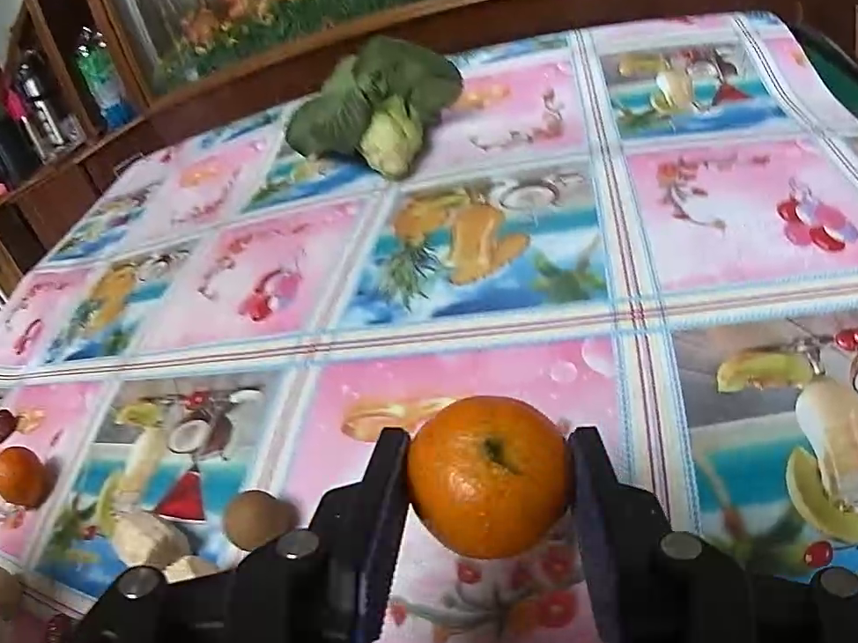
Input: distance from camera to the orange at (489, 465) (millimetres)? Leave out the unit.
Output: 102
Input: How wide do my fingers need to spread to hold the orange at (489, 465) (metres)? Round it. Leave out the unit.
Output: 0.03
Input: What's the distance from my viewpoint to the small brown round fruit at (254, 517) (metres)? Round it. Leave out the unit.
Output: 0.16
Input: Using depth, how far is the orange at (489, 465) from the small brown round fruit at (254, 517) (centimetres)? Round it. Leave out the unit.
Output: 11
